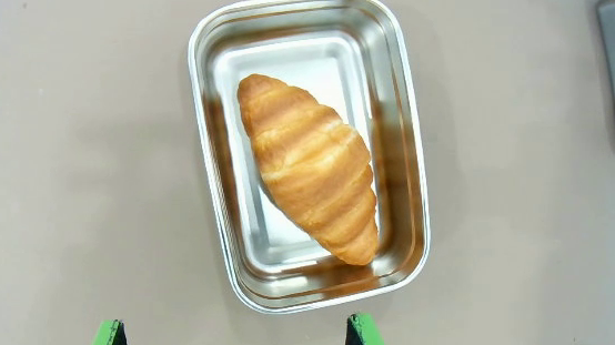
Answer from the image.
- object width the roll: 70 mm.
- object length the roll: 136 mm.
